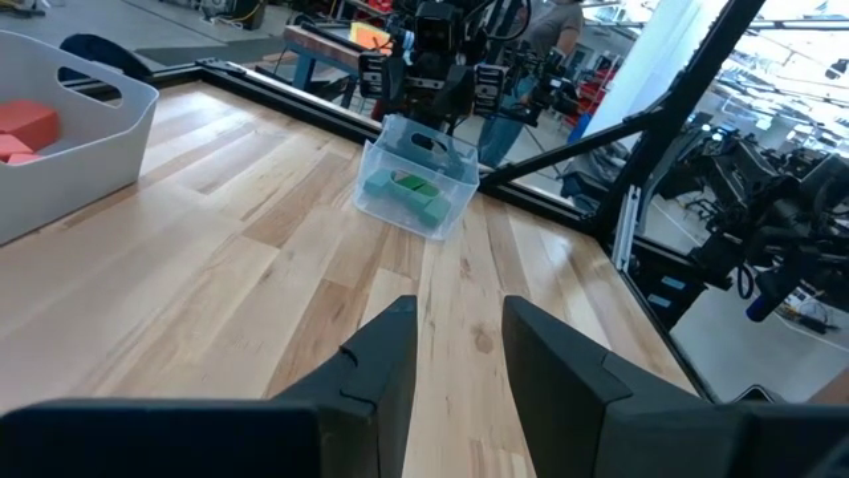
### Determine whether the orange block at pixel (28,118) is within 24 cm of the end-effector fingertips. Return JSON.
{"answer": false}

